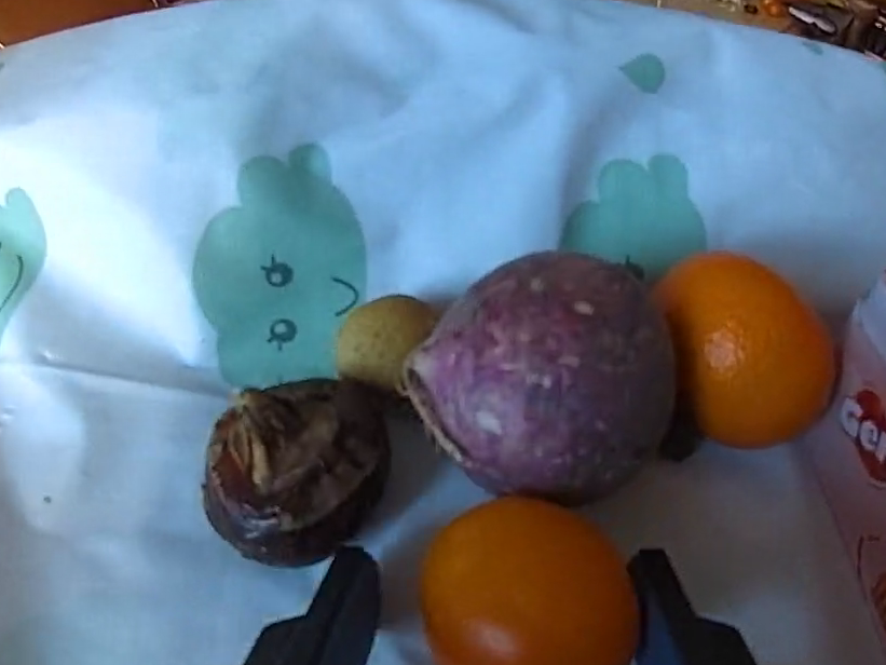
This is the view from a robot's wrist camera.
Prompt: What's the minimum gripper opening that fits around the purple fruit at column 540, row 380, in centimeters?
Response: About 4.7 centimeters.

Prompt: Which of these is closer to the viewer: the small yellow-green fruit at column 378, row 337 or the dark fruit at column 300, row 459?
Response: The dark fruit.

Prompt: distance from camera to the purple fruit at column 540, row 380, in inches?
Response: About 4.3 inches.

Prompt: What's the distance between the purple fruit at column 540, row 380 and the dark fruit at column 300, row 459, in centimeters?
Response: About 4.6 centimeters.

